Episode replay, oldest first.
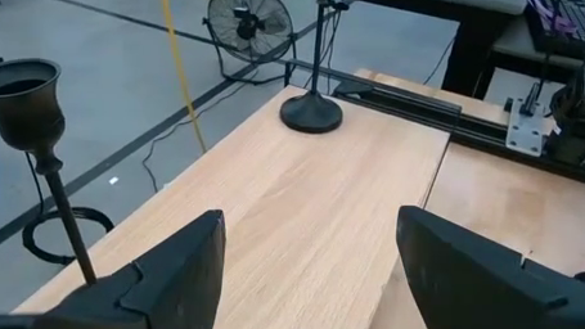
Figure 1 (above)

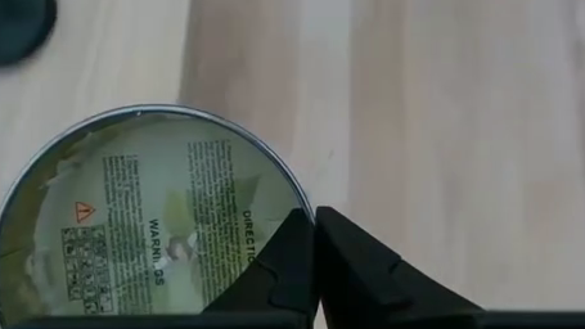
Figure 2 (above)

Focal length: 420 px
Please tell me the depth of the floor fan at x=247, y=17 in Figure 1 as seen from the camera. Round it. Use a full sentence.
The camera is separated from the floor fan at x=247, y=17 in Figure 1 by 241 centimetres.
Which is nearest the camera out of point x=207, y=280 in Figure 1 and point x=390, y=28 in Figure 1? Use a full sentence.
Of point x=207, y=280 in Figure 1 and point x=390, y=28 in Figure 1, the lower depth value goes to point x=207, y=280 in Figure 1.
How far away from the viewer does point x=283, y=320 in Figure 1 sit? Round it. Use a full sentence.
The camera is separated from point x=283, y=320 in Figure 1 by 27 centimetres.
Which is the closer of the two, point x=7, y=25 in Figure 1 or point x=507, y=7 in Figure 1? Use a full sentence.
Comparing point x=7, y=25 in Figure 1 and point x=507, y=7 in Figure 1, the smaller distance from the camera belongs to point x=507, y=7 in Figure 1.
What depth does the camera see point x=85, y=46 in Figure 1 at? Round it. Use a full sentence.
Looking through the camera, point x=85, y=46 in Figure 1 is about 274 centimetres away.
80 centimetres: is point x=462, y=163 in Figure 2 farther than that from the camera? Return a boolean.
false
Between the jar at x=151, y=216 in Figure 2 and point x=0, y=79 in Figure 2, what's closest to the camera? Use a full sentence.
Of the two, the jar at x=151, y=216 in Figure 2 and point x=0, y=79 in Figure 2, the one nearest the camera is the jar at x=151, y=216 in Figure 2.
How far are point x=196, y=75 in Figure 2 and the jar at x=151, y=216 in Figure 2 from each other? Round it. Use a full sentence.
The distance separating point x=196, y=75 in Figure 2 and the jar at x=151, y=216 in Figure 2 is roughly 30 centimetres.
